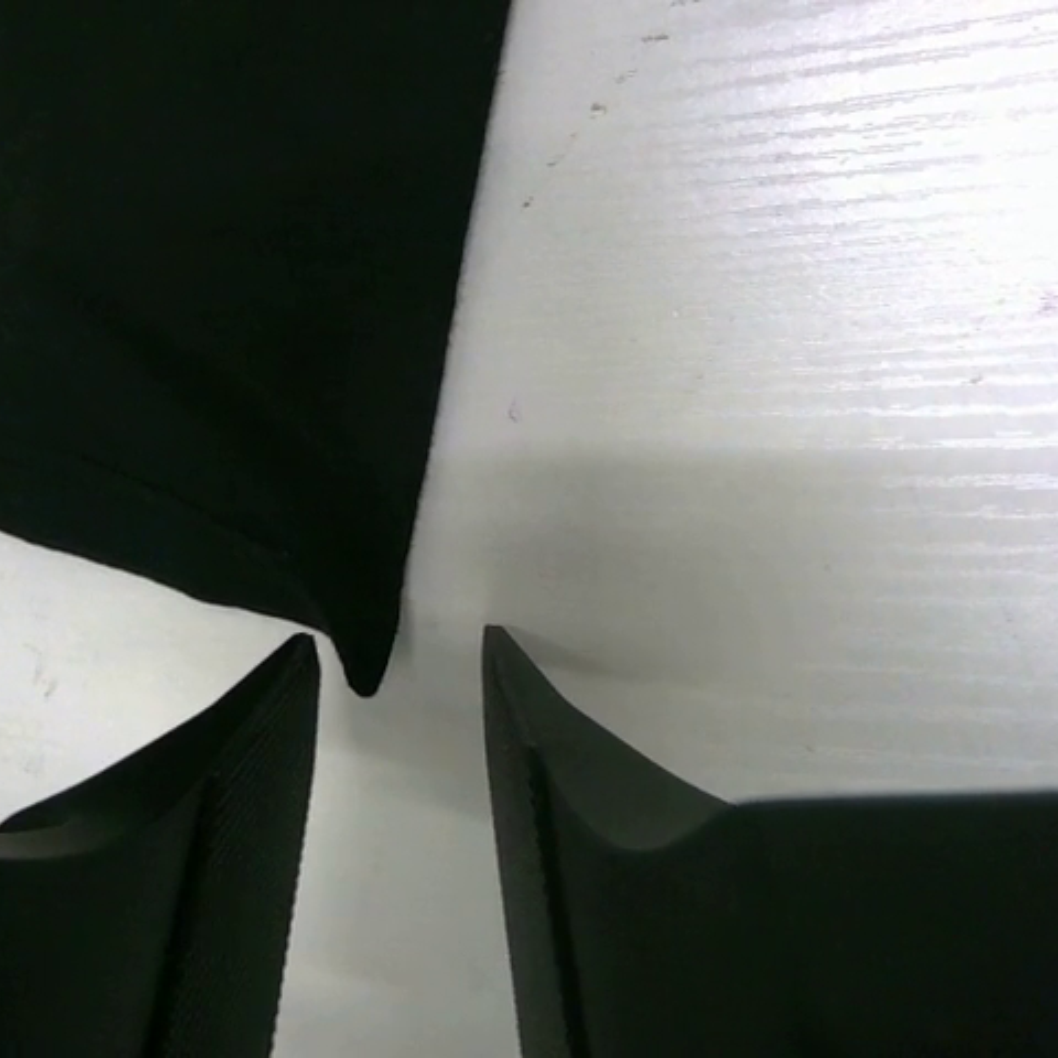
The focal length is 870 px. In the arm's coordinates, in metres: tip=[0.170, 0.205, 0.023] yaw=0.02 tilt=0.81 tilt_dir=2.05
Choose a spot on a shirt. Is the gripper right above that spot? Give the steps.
Shirt: pixel (93, 267)
Spot straight below the gripper: (424, 633)
Error right in the image ≈ -0.070 m
Error up in the image ≈ 0.068 m
Image right, in the arm's axes = (cos(yaw), sin(yaw)) = (cos(0.02), sin(0.02)) = (1.000, 0.020)
Image up, in the arm's axes = (-sin(yaw), cos(yaw)) = (-0.020, 1.000)
Move = error right * image right + error up * image up = -0.070 * (1.000, 0.020) + 0.068 * (-0.020, 1.000) = (-0.071, 0.067) m
Goal = tip + move = (0.170, 0.205) + (-0.071, 0.067) = (0.099, 0.272) m
Distance to move = sqrt((-0.071)^2 + 0.067^2) = 0.098 m
Lined up (within 0.02 m)? 0.098 >= 0.02, so no
